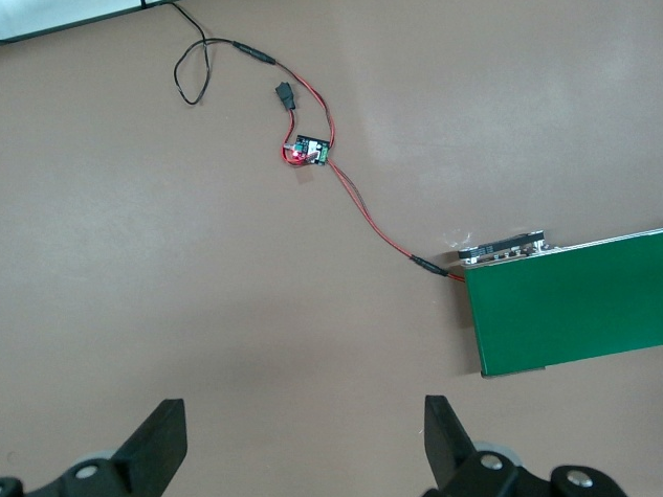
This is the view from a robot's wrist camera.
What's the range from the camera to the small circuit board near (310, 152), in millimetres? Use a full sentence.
From where the picture was taken, the small circuit board near (310, 152) is about 590 millimetres away.
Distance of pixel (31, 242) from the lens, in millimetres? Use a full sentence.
The camera depth at pixel (31, 242) is 644 millimetres.
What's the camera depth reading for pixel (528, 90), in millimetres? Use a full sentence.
The z-distance from the camera to pixel (528, 90) is 571 millimetres.
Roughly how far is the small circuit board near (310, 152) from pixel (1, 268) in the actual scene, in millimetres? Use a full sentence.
The segment joining the small circuit board near (310, 152) and pixel (1, 268) has a length of 534 millimetres.
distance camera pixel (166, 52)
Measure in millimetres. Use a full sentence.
Relative to the camera, pixel (166, 52) sits at a depth of 602 millimetres.
